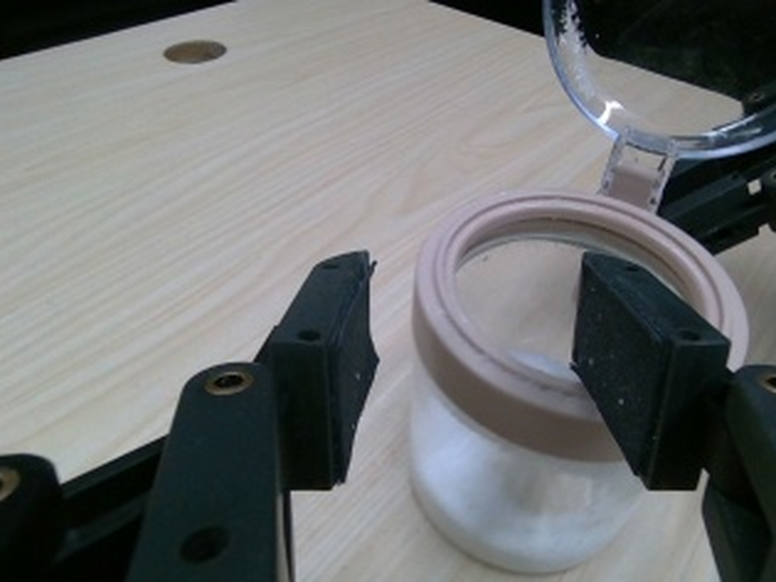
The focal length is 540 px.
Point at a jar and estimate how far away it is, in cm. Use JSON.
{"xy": [528, 487], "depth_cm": 13.4}
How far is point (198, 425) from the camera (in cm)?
6.6
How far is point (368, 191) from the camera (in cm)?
31.3
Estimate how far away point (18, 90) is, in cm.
37.7
